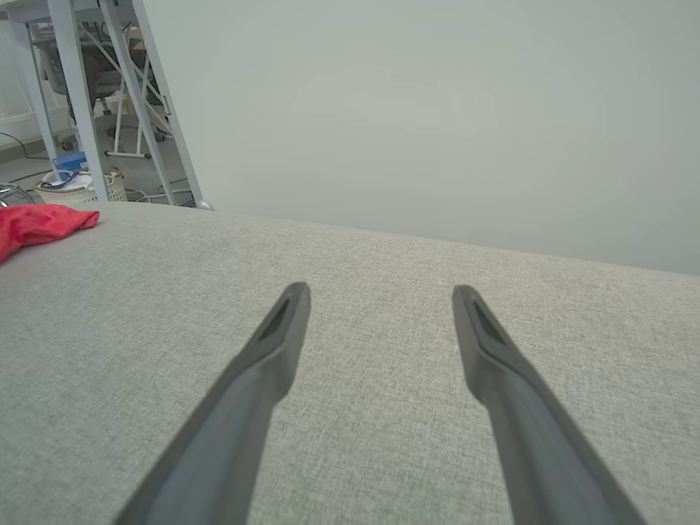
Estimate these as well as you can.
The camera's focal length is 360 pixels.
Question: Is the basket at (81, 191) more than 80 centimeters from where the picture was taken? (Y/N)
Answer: Y

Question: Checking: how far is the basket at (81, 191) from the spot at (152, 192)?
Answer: 36.2 centimeters

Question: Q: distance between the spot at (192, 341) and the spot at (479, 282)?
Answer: 20.0 centimeters

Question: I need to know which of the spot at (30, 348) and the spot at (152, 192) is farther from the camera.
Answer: the spot at (152, 192)

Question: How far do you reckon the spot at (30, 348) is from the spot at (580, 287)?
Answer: 37.8 centimeters

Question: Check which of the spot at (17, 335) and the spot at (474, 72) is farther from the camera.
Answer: the spot at (474, 72)

